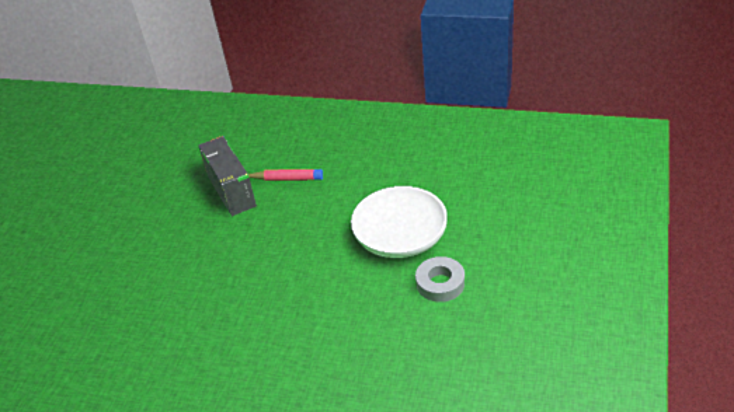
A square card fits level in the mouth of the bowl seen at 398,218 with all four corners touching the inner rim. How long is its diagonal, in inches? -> about 5.1 inches
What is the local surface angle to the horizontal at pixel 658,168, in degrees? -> about 0°
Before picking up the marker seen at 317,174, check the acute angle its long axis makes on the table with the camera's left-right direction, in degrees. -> about 5°
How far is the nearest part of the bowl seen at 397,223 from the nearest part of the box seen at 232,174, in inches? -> about 6.6 inches
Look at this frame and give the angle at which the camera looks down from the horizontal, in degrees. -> about 42°
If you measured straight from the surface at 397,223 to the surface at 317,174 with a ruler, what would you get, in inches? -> about 6.5 inches
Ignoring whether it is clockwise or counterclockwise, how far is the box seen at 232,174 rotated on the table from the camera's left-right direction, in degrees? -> about 63°
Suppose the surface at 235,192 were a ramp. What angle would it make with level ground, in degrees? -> about 90°
